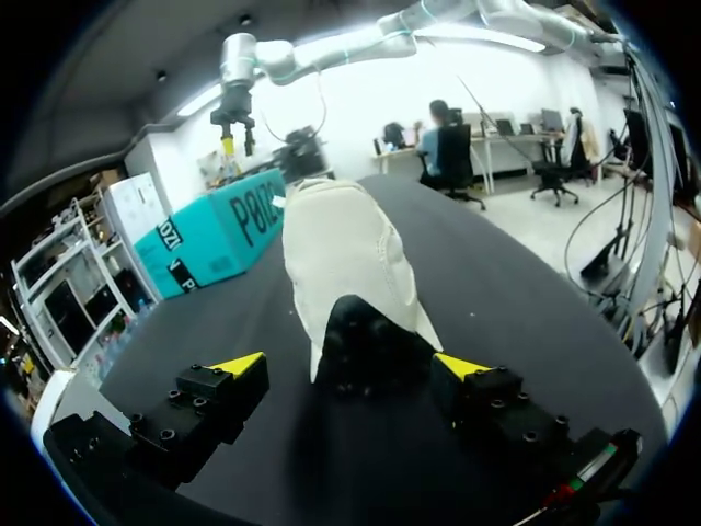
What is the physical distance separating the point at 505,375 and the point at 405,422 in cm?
7.1

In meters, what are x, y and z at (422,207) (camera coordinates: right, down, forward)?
(0.135, -0.116, 0.413)

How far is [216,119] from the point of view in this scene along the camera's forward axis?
408 millimetres

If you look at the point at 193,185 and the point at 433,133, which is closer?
the point at 433,133

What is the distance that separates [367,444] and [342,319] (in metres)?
0.076

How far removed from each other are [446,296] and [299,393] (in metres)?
0.146

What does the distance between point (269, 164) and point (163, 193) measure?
173.6 centimetres

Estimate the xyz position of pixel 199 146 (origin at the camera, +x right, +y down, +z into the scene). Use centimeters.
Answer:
(-244.2, -198.1, 275.8)

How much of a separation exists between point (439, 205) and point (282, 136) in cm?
309.3

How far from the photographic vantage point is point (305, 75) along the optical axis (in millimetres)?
507

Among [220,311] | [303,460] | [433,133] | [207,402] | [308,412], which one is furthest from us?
[433,133]

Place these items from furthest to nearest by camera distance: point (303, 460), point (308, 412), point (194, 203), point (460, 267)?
point (194, 203), point (460, 267), point (308, 412), point (303, 460)

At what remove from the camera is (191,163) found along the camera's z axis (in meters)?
2.861

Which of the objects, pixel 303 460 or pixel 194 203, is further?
pixel 194 203

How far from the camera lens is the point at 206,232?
34.4cm

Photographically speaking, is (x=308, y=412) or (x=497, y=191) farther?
(x=497, y=191)

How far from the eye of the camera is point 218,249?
36.1 cm

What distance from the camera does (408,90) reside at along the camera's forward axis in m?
2.436

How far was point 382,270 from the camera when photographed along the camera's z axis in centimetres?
11.2

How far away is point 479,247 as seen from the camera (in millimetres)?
242

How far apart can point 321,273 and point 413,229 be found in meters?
0.256

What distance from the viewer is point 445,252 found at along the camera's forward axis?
0.837 ft

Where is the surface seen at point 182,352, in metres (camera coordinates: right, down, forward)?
(-0.218, 0.108, 0.227)
